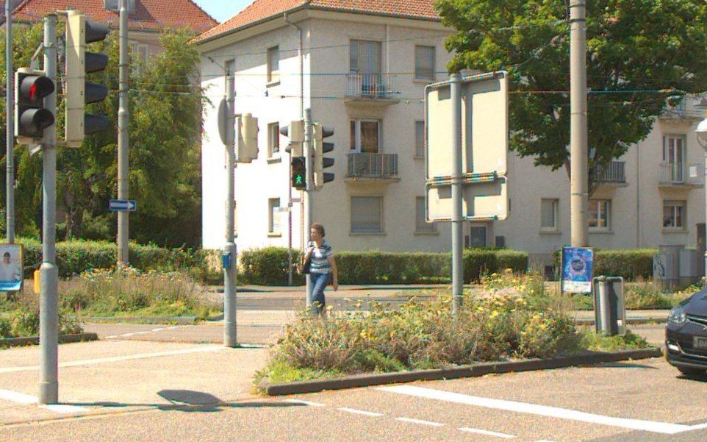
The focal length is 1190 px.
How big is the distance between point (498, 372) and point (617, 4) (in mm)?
22629

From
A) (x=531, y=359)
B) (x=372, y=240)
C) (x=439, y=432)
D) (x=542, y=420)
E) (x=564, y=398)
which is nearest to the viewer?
(x=439, y=432)

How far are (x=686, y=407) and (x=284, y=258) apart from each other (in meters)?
29.4

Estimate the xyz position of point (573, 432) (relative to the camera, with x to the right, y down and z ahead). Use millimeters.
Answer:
(1728, 1590, 9396)

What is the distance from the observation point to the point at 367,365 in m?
12.8

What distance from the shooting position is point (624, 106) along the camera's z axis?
38029 mm

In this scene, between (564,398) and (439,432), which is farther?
(564,398)

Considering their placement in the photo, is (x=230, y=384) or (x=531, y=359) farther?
(x=531, y=359)

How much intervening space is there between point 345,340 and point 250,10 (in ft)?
135

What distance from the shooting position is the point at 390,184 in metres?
47.0

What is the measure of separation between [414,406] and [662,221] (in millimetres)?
45999

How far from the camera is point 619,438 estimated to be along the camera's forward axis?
29.8ft

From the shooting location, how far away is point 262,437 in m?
8.84

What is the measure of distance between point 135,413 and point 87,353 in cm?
484

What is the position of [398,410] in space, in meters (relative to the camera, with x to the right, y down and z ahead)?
(0.40, 1.59, 10.45)

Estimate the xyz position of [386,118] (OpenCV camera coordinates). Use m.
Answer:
(1.32, -3.83, 46.94)

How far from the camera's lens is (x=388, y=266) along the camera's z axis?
42280 mm

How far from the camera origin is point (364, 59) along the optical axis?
4659 cm

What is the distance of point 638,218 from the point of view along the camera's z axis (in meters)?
53.8

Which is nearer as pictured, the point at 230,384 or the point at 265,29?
the point at 230,384

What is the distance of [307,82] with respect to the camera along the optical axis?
45.3 m

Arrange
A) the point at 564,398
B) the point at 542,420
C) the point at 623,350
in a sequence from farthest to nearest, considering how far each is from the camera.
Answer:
1. the point at 623,350
2. the point at 564,398
3. the point at 542,420

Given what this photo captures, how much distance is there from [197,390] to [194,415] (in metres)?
1.37
